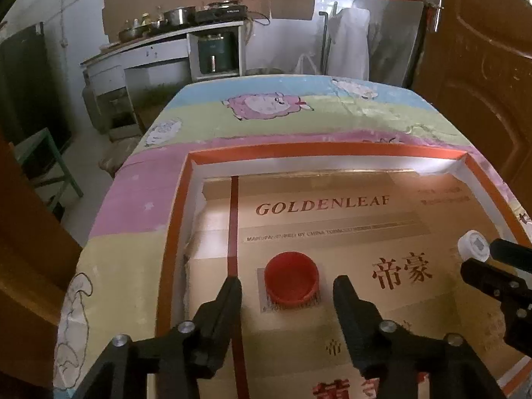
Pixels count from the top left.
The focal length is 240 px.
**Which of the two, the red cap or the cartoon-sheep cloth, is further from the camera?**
the cartoon-sheep cloth

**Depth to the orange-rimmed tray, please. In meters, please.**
0.141 metres

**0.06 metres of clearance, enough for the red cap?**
yes

